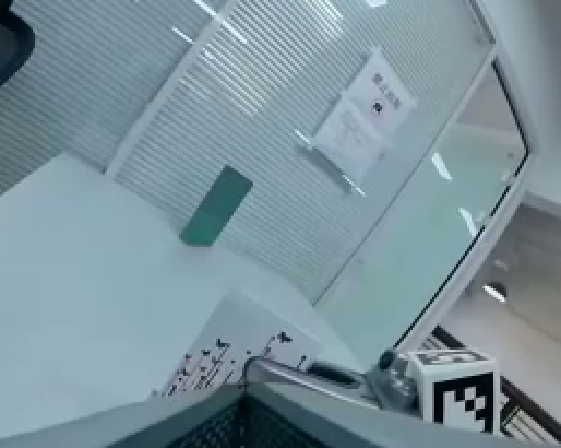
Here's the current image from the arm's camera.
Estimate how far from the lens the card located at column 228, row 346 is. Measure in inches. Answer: 10 in
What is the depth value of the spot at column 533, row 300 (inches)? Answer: 176 in
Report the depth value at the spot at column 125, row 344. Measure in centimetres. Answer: 37 cm
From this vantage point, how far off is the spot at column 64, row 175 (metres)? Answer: 0.71 m
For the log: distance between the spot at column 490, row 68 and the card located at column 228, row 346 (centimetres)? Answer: 202 cm
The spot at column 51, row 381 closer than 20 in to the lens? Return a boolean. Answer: true
